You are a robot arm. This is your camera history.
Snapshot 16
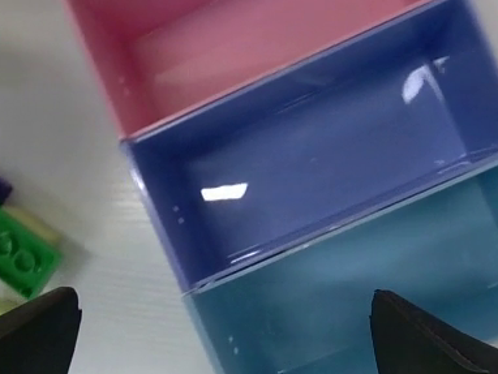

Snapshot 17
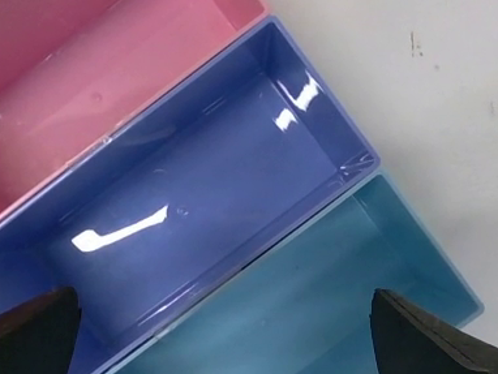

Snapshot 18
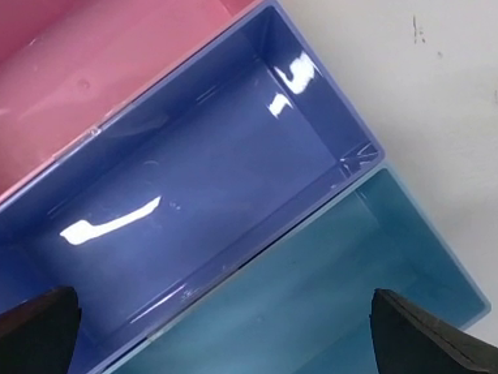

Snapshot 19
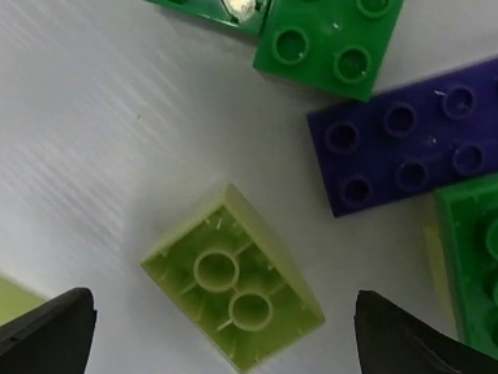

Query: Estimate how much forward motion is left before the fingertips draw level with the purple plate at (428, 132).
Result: approx. 0.033m
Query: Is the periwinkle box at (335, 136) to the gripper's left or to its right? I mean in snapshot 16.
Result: right
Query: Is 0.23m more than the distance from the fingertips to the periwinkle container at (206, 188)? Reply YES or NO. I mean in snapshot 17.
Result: YES
